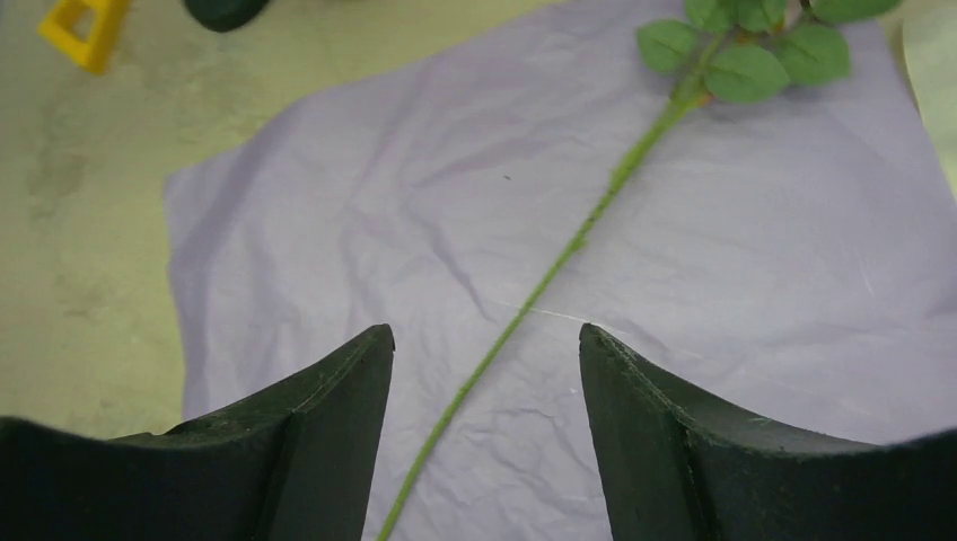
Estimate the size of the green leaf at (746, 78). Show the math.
Actual size ≈ 3.6 cm
Endpoints: (721, 53), (766, 98)
Size in the image = sqrt((766 - 721)^2 + (98 - 53)^2) = 64 px
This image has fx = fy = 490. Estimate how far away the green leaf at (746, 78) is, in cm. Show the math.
Distance = focal length * actual size / size in the image = 490 * 3.6 / 64 = 27.6 cm
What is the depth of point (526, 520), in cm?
30.7
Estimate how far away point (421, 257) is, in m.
0.356
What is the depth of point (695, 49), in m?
0.277
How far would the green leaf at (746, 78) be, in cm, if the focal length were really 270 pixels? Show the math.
Distance = focal length * actual size / size in the image = 270 * 3.6 / 64 = 15.2 cm
